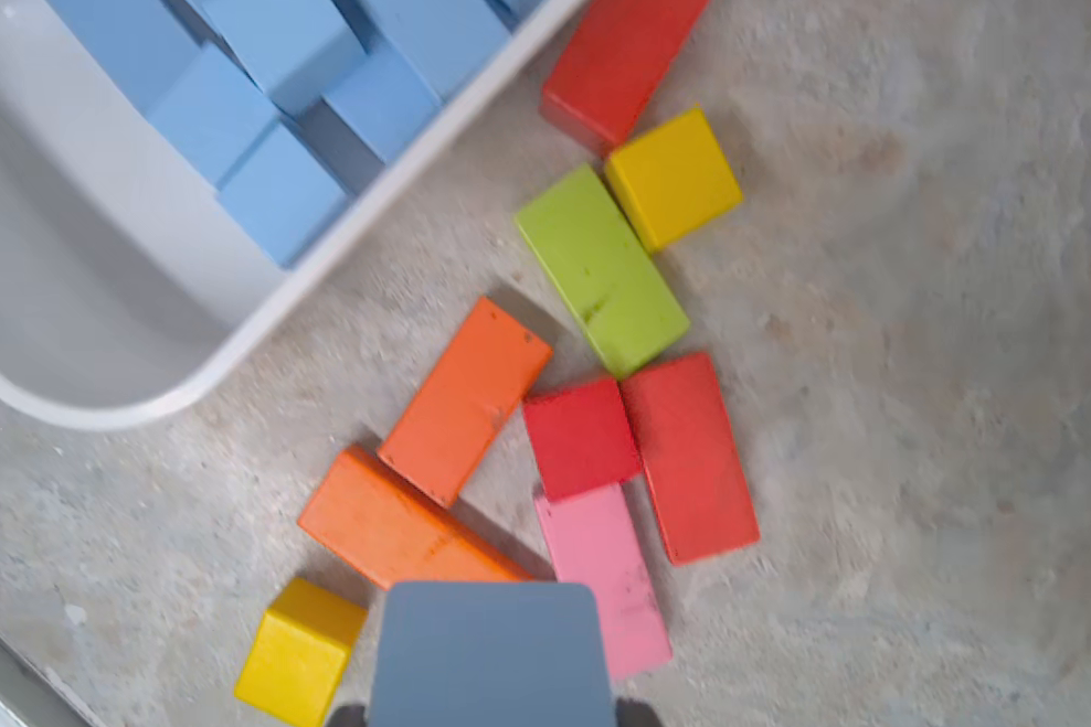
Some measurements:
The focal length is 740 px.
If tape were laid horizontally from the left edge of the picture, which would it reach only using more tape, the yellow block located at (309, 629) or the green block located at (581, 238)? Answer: the green block
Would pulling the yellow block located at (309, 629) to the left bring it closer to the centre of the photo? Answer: no
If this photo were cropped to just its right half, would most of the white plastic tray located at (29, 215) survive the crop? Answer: no
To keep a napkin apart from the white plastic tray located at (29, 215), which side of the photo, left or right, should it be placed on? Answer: right
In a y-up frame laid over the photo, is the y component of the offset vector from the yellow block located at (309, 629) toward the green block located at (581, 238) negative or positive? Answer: positive
